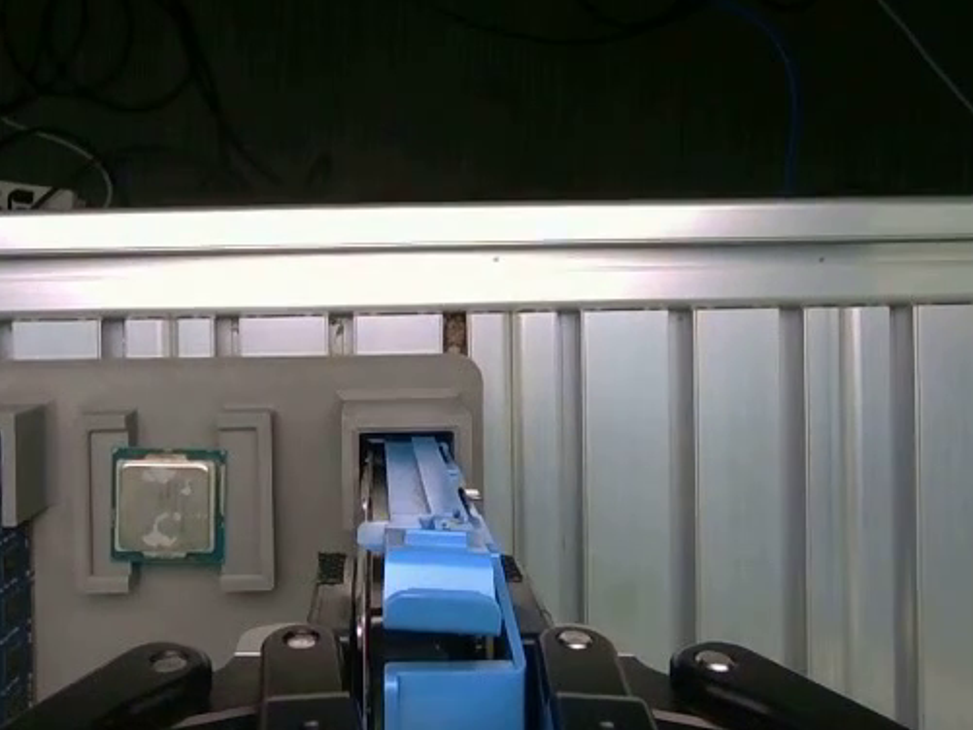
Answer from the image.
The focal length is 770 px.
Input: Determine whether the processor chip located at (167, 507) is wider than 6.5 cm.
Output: no
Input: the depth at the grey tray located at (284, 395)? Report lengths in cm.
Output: Roughly 26.1 cm from the viewpoint.
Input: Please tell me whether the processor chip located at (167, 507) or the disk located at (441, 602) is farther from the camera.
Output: It would be the processor chip.
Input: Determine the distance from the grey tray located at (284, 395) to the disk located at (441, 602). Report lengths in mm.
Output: Just about 149 mm.
